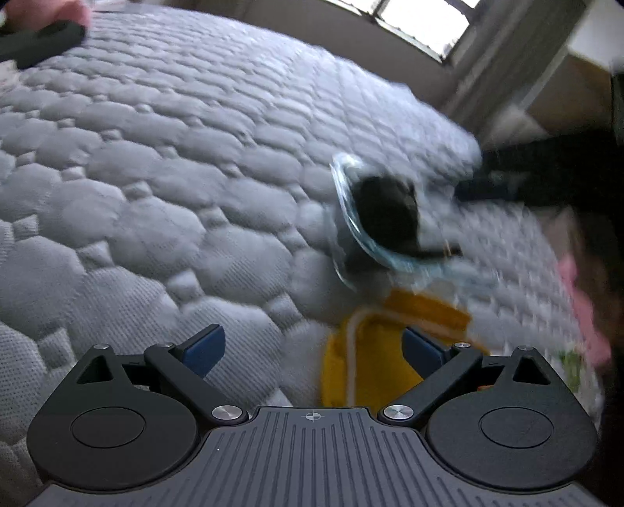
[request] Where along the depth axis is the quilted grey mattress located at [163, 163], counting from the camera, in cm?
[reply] Around 23.8cm.
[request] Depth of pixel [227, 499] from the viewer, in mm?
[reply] Around 35mm.
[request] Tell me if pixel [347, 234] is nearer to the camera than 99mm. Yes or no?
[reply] No.
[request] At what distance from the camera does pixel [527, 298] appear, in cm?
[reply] Around 41.0cm.
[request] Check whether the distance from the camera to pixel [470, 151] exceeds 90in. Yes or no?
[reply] No.
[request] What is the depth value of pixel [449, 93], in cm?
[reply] Around 178.9cm.
